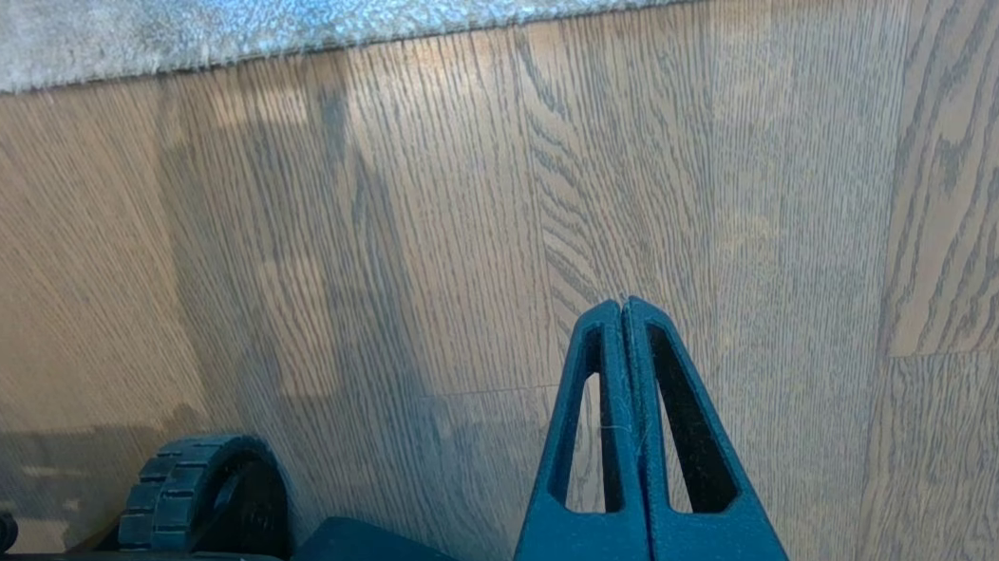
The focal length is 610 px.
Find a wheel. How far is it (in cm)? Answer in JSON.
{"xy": [210, 495], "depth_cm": 46.0}
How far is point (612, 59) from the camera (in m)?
0.40
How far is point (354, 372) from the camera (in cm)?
51.3
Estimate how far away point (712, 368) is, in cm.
49.0
